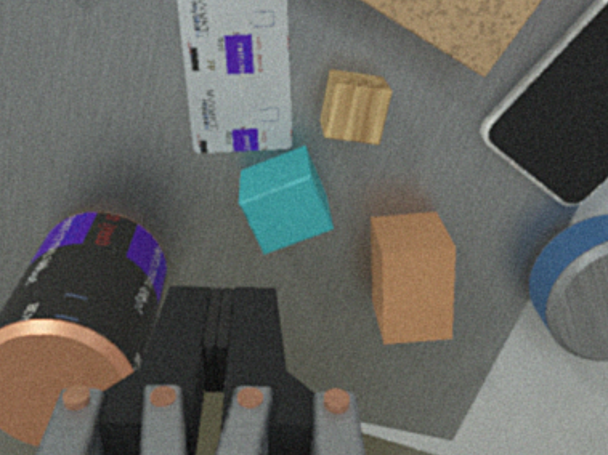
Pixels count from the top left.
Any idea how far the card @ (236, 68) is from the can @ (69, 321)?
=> 0.150 metres
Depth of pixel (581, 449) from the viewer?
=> 0.477 metres
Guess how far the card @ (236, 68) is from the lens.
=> 0.330 metres
